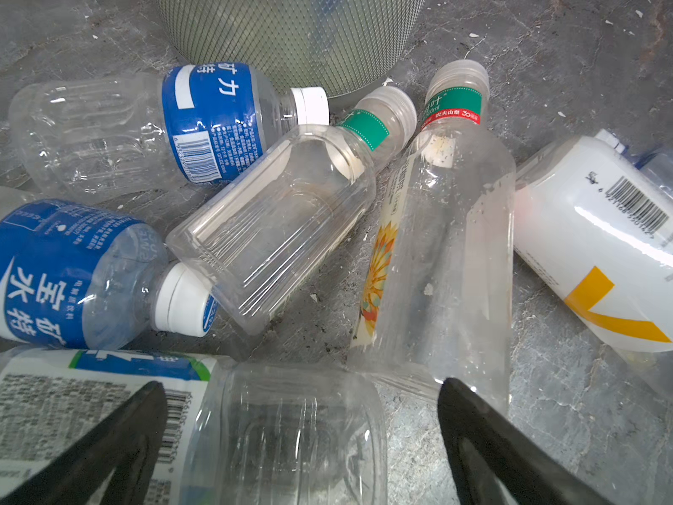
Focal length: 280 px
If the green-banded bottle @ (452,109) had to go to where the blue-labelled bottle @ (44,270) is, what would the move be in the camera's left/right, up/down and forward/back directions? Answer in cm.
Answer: 19.5 cm to the left / 8.7 cm down / 6.6 cm back
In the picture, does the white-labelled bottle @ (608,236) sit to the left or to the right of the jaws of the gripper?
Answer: right
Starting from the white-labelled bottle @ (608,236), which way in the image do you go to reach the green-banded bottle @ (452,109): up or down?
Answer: up
